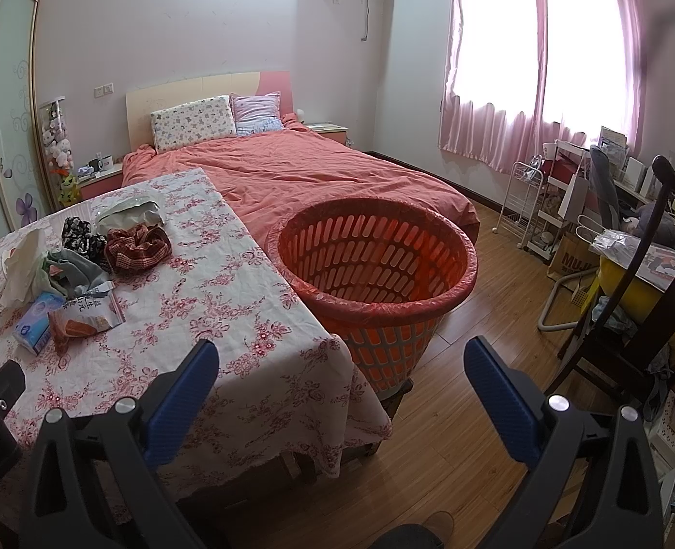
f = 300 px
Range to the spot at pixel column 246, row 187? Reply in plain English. About 4.0 ft from the camera.
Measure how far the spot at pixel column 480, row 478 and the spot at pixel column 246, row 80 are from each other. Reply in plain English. They're about 9.9 ft apart.
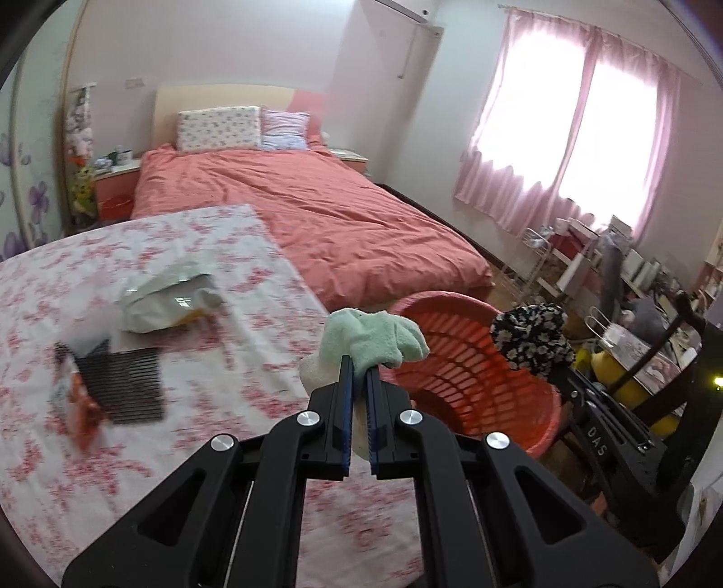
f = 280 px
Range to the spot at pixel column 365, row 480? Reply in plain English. About 0.6 ft from the camera.
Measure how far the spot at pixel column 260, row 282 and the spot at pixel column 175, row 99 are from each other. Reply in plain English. They're about 7.4 ft apart.
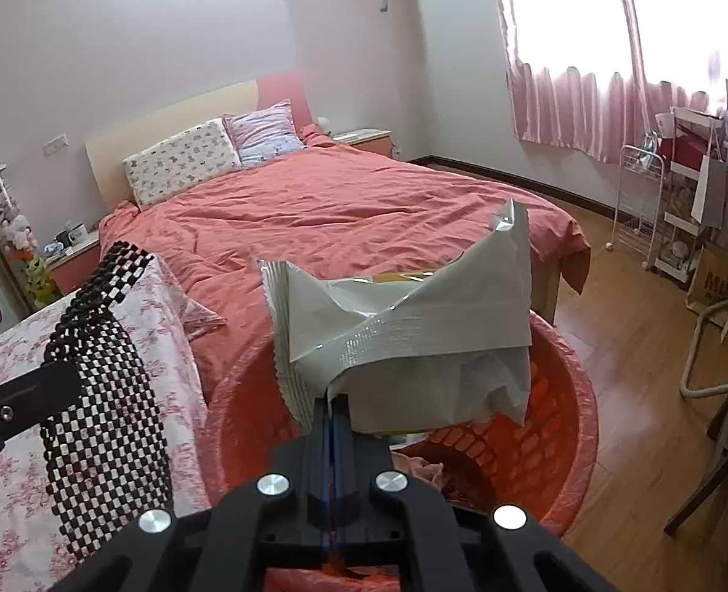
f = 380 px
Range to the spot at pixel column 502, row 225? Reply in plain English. About 0.5 ft from the camera.
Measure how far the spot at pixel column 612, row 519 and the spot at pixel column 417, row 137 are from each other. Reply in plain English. They're about 10.4 ft apart.
